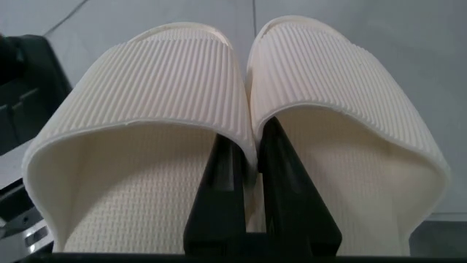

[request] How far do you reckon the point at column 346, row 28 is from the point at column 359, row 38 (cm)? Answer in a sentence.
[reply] Between the point at column 346, row 28 and the point at column 359, row 38, the distance is 2.4 cm.
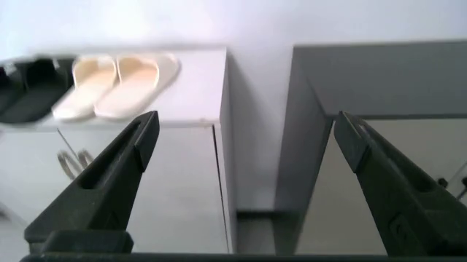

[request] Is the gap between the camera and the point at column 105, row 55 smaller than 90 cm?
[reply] Yep
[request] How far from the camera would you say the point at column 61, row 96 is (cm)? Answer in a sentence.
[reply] The depth of the point at column 61, row 96 is 41.0 cm.
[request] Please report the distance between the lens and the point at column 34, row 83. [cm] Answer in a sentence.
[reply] The point at column 34, row 83 is at a depth of 44.8 cm.
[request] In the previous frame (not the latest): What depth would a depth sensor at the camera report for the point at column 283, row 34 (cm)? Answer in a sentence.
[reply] The z-distance from the camera to the point at column 283, row 34 is 13.4 cm.
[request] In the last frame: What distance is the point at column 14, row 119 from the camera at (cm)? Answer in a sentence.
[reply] The point at column 14, row 119 appears at a camera distance of 36.5 cm.
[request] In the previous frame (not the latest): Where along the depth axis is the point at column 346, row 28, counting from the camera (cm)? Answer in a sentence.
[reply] Looking through the camera, the point at column 346, row 28 is about 34.1 cm away.
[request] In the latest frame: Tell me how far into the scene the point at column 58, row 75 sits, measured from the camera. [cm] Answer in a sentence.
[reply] The camera is separated from the point at column 58, row 75 by 47.0 cm.
